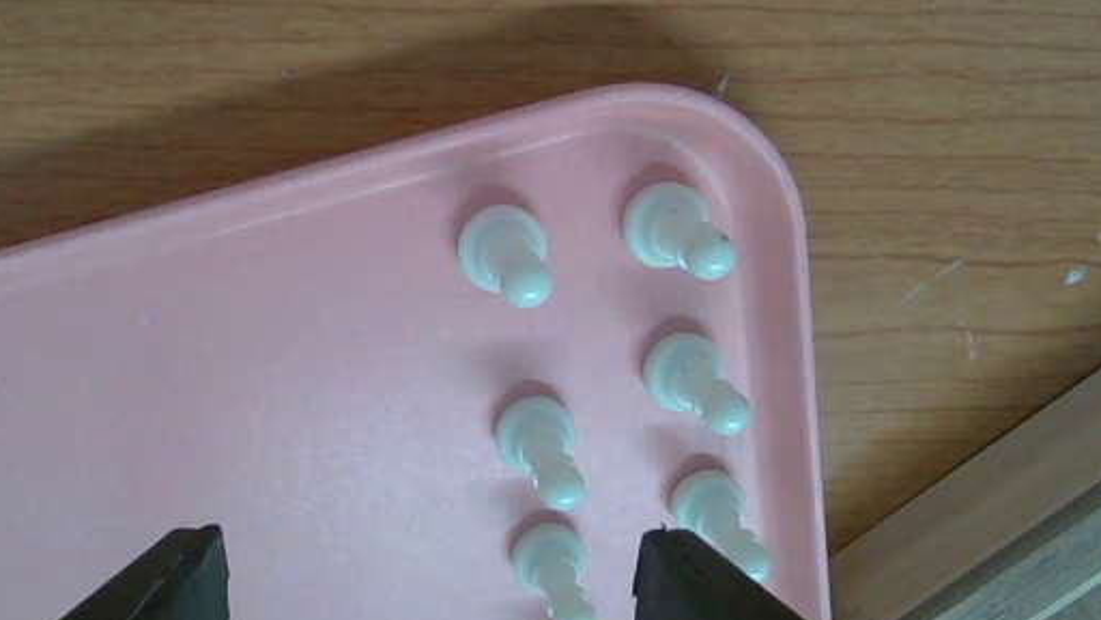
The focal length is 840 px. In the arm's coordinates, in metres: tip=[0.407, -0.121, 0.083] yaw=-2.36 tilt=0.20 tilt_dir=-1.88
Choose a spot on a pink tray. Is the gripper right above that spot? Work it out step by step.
Pink tray: at (272, 358)
Spot straight below the gripper: (373, 344)
Offset right in the image: about -0.018 m
Offset up in the image: about -0.001 m
Image right, in the arm's axes = (cos(yaw), sin(yaw)) = (cos(-2.36), sin(-2.36)) = (-0.710, -0.704)
Image up, in the arm's axes = (-sin(yaw), cos(yaw)) = (0.704, -0.710)
Move = offset right * image right + offset up * image up = -0.018 * (-0.710, -0.704) + (-0.001) * (0.704, -0.710) = (0.012, 0.013) m
Goal = tip + move = (0.407, -0.121) + (0.012, 0.013) = (0.419, -0.108) m
Length of the move = sqrt(0.012^2 + 0.013^2) = 0.018 m
Lined up (within 0.02 m)? 0.018 < 0.02, so yes
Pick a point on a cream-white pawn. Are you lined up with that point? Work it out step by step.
Cream-white pawn: at (706, 500)
Spot straight below the gripper: (373, 344)
Offset right in the image: about 0.068 m
Offset up in the image: about -0.038 m
Image right, in the arm's axes = (cos(yaw), sin(yaw)) = (cos(-2.36), sin(-2.36)) = (-0.710, -0.704)
Image up, in the arm's axes = (-sin(yaw), cos(yaw)) = (0.704, -0.710)
Move = offset right * image right + offset up * image up = 0.068 * (-0.710, -0.704) + (-0.038) * (0.704, -0.710) = (-0.075, -0.021) m
Goal = tip + move = (0.407, -0.121) + (-0.075, -0.021) = (0.332, -0.142) m
Length of the move = sqrt((-0.075)^2 + (-0.021)^2) = 0.078 m
Lined up (within 0.02 m)? 0.078 >= 0.02, so no
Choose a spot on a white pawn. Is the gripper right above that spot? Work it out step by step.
White pawn: at (667, 229)
Spot straight below the gripper: (373, 344)
Offset right in the image: about 0.052 m
Offset up in the image: about 0.024 m
Image right, in the arm's axes = (cos(yaw), sin(yaw)) = (cos(-2.36), sin(-2.36)) = (-0.710, -0.704)
Image up, in the arm's axes = (-sin(yaw), cos(yaw)) = (0.704, -0.710)
Move = offset right * image right + offset up * image up = 0.052 * (-0.710, -0.704) + 0.024 * (0.704, -0.710) = (-0.020, -0.054) m
Goal = tip + move = (0.407, -0.121) + (-0.020, -0.054) = (0.387, -0.175) m
Length of the move = sqrt((-0.020)^2 + (-0.054)^2) = 0.058 m
Lined up (within 0.02 m)? 0.058 >= 0.02, so no
